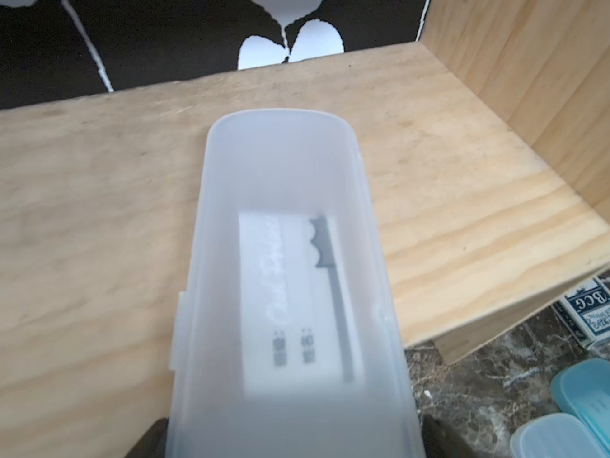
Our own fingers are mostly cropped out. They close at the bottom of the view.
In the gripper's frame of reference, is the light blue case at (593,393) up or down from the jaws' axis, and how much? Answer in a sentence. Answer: The TCP, moving up or down in the tool frame to center on the light blue case at (593,393), needs to go 15.8 cm down.
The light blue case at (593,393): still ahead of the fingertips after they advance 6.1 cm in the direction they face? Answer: yes
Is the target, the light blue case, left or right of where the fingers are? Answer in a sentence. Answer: To center on the light blue case, the arm must translate right.
